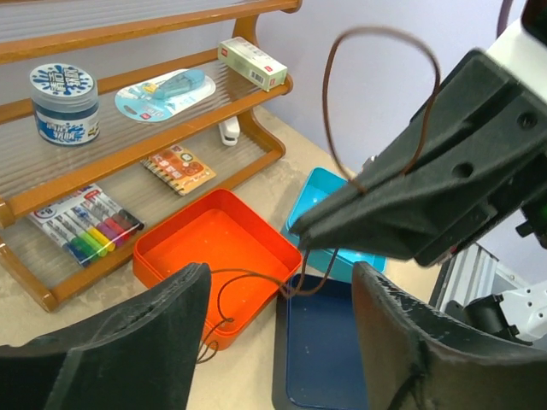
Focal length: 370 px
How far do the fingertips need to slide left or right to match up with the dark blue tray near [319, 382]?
I'd say 3.7cm right.

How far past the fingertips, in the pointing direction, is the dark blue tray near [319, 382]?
Close to 8.6cm.

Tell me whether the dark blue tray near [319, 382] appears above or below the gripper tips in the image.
The dark blue tray near [319, 382] appears below the gripper tips in the image.

